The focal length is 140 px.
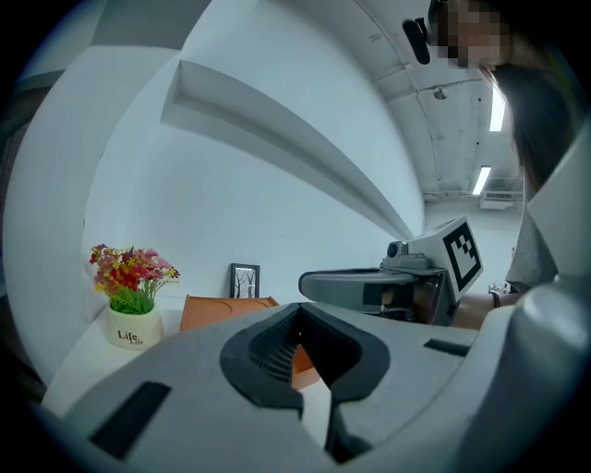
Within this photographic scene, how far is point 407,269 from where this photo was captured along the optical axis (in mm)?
116

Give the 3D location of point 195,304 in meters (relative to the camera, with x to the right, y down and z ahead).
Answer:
(-0.240, 0.164, 0.270)

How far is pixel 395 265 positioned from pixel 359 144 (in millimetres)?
852

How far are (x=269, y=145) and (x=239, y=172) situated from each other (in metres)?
0.193

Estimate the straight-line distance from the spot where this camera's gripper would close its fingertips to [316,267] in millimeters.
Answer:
656

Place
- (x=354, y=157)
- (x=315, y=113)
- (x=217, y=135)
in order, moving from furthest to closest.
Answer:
(x=354, y=157), (x=315, y=113), (x=217, y=135)

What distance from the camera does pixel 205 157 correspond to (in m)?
0.402

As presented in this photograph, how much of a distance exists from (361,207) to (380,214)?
1.448 feet

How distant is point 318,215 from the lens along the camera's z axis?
73.9 cm

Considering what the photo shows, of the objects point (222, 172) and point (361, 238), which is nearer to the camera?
point (222, 172)

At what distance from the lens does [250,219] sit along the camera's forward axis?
52.3 centimetres

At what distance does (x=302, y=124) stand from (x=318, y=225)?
19.18 inches

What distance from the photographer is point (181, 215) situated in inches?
14.77

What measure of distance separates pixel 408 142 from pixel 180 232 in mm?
3302

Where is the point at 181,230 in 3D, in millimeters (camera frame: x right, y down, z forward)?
(-372, -16, 378)

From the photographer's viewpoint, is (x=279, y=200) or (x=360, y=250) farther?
(x=360, y=250)

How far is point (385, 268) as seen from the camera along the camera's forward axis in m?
0.155

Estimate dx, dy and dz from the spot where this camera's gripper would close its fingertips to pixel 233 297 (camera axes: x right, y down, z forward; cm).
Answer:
(-23.0, 16.5, 33.6)

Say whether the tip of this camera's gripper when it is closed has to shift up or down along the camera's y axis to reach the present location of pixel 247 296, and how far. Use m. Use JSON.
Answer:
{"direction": "down", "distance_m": 0.173}

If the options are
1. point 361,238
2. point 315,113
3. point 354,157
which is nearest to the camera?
point 315,113

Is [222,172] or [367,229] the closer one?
[222,172]

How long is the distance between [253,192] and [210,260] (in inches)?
11.76

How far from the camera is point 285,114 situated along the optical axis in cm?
42.8

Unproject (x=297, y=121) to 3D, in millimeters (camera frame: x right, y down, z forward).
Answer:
(7, -449, 458)

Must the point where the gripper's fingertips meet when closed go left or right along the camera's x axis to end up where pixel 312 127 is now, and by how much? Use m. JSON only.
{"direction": "right", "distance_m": 0.059}

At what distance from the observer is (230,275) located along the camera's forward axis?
1.566ft

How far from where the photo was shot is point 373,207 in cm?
117.2
